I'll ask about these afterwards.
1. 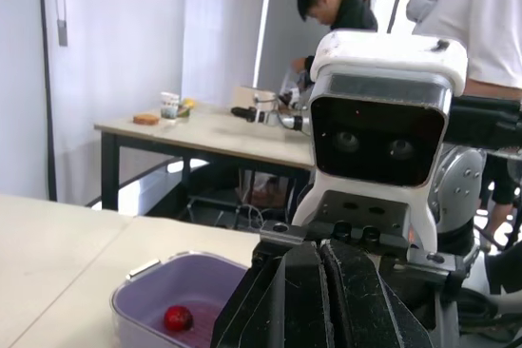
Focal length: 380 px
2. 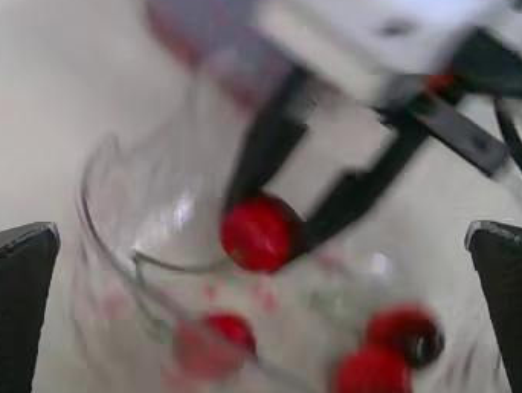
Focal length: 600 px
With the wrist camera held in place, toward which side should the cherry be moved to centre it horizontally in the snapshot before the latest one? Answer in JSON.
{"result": "right"}

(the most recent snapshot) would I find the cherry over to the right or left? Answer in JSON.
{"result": "right"}

